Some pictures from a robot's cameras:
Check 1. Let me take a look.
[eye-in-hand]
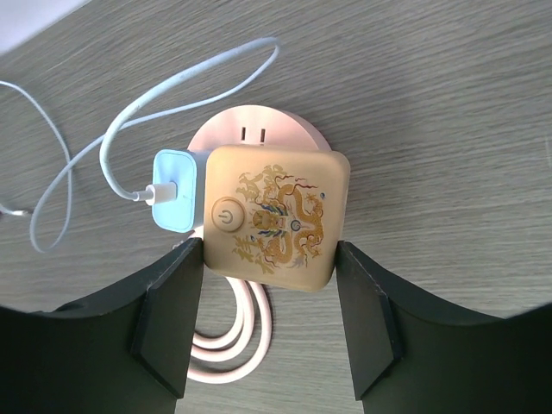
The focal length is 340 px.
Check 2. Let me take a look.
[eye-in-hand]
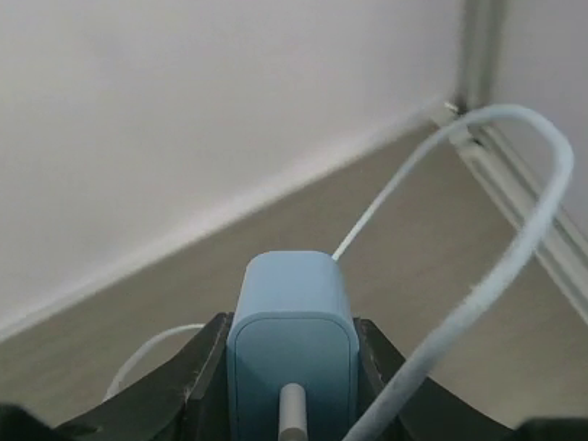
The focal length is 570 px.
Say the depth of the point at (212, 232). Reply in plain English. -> Around 0.565 meters.
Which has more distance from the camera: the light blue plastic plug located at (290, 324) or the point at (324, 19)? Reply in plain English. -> The point at (324, 19), it's more distant.
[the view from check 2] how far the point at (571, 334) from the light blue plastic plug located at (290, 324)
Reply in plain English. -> 0.412 meters or so.
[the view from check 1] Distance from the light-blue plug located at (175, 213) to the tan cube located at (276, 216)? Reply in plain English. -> I'd say 0.068 meters.
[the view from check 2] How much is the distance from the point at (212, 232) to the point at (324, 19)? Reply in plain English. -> Best guess: 0.233 meters.
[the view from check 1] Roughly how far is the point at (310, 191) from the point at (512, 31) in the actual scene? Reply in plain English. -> Roughly 0.142 meters.
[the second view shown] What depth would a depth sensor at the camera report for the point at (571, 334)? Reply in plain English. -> About 0.450 meters from the camera.
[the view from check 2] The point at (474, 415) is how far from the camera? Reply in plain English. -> Somewhere near 0.082 meters.
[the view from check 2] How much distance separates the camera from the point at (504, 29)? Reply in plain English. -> Estimated at 0.476 meters.
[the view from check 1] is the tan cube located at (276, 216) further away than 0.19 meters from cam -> no
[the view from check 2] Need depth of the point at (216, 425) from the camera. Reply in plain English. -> The depth is 0.108 meters.
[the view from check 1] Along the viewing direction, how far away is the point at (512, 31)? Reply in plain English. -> 0.170 meters from the camera.
